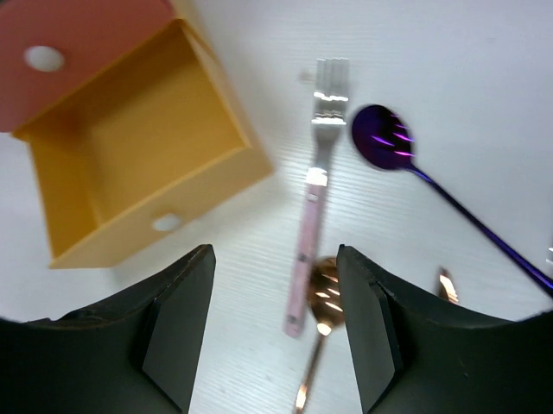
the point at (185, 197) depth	0.257 metres.
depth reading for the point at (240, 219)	0.287 metres.
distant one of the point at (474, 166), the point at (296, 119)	The point at (296, 119).
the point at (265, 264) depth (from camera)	0.271 metres.
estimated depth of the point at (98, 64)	0.263 metres.
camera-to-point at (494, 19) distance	0.254 metres.
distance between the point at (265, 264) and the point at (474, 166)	0.168 metres.
